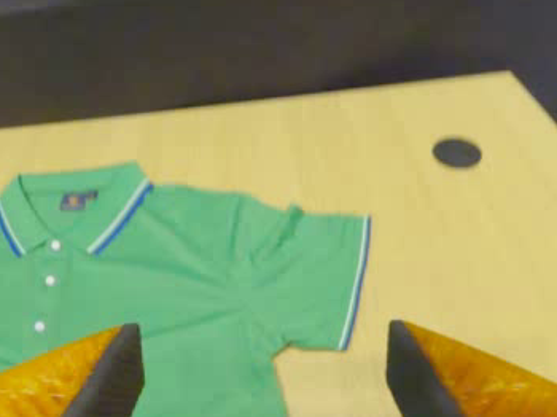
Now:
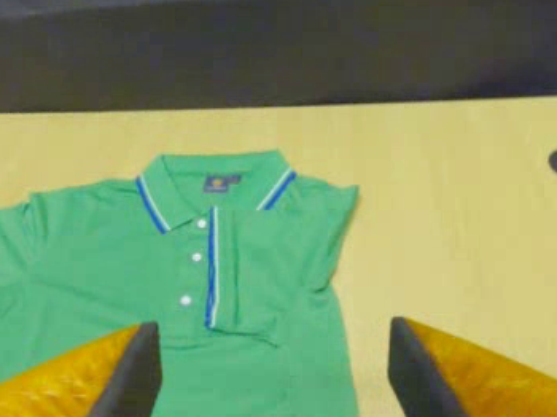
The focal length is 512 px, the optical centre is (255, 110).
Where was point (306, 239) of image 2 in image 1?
[165, 255]
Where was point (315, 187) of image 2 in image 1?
[177, 198]
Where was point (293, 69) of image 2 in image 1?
[149, 72]
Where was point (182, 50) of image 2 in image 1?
[33, 61]
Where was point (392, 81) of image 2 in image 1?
[256, 78]
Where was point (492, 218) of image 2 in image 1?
[369, 218]
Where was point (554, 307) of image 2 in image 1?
[447, 313]
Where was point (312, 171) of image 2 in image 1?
[174, 180]
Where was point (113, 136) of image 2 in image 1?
out of view
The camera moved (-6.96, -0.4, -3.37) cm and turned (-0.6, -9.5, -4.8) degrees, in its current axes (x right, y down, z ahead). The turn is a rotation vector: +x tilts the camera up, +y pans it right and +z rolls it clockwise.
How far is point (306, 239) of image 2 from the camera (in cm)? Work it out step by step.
In image 1: (165, 255)
Lens distortion: too large to triangulate
Estimated depth: about 46.7 cm
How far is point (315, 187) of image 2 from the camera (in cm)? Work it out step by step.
In image 1: (177, 198)
Lens distortion: too large to triangulate
Estimated depth: about 53.3 cm
